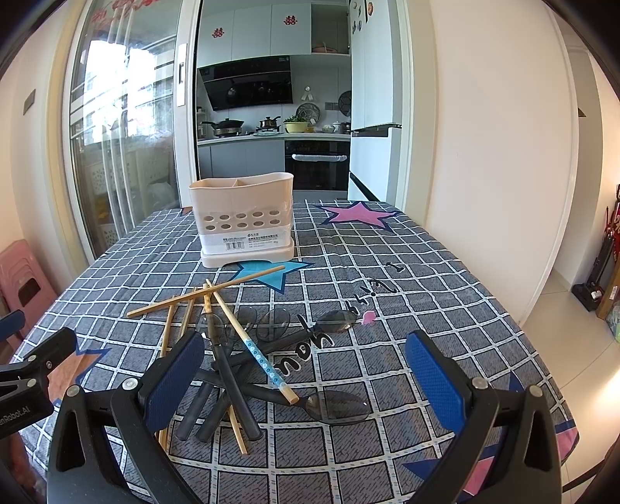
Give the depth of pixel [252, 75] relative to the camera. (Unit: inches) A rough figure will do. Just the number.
69
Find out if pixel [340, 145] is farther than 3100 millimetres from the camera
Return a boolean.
false
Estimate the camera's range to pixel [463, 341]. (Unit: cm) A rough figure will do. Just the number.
22
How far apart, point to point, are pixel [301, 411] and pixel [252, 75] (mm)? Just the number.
2565
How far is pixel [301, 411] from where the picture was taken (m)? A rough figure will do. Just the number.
0.17
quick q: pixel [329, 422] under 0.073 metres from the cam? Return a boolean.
false
